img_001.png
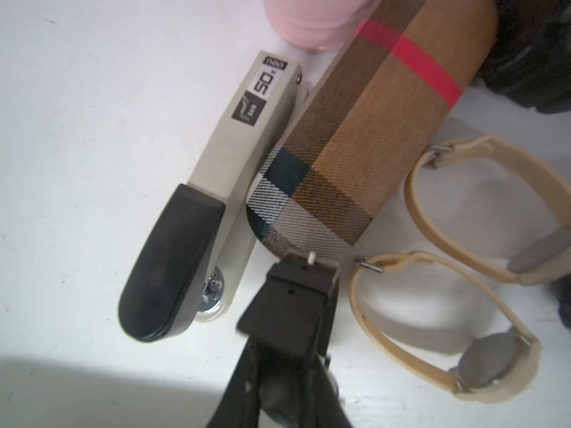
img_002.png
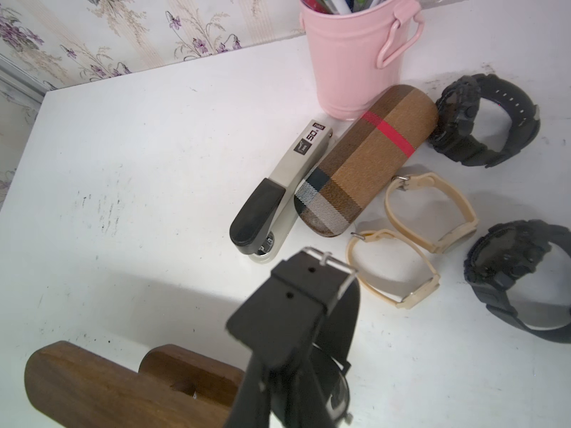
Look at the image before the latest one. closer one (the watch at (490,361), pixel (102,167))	The watch at (490,361)
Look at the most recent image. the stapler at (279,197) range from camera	8.5 inches
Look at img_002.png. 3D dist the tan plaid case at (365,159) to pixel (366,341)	6.0 inches
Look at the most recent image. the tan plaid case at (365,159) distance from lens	8.7 inches
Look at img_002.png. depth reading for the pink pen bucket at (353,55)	7.9 inches
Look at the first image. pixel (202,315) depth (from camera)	5.8 inches
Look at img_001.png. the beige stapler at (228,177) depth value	4.3 inches
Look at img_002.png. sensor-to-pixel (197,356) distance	9.6 inches
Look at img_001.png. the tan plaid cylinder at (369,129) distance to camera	4.4 inches
